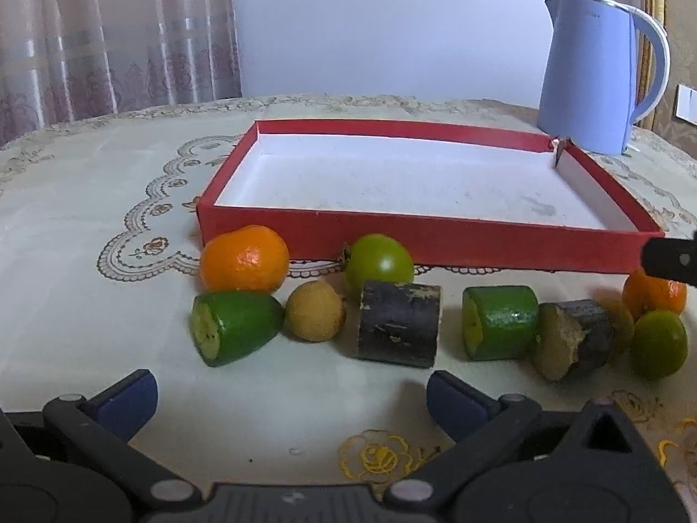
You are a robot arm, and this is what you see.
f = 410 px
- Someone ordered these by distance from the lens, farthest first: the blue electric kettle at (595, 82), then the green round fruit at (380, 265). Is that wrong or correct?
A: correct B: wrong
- A
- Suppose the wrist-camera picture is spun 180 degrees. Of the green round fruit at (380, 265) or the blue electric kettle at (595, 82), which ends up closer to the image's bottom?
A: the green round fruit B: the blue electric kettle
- B
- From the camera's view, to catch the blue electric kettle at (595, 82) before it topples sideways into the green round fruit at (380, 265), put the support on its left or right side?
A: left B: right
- A
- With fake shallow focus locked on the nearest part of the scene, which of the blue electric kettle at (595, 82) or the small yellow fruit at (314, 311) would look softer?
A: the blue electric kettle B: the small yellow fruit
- A
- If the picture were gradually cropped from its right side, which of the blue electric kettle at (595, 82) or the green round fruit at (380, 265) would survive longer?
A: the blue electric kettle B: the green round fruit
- B
